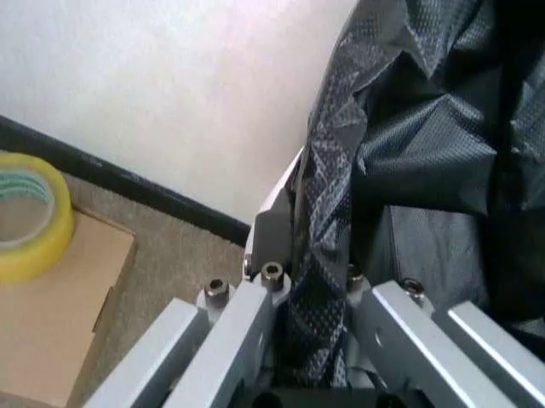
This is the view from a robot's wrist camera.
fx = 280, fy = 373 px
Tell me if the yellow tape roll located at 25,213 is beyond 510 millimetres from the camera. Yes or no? no
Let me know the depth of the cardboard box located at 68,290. That's 35.8 centimetres.
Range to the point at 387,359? The camera is 7.7 centimetres from the point at 387,359.
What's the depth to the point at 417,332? I'd say 6.8 centimetres.
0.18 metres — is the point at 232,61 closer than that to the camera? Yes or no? no
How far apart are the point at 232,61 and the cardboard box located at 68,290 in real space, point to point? That's roughly 30.7 centimetres.
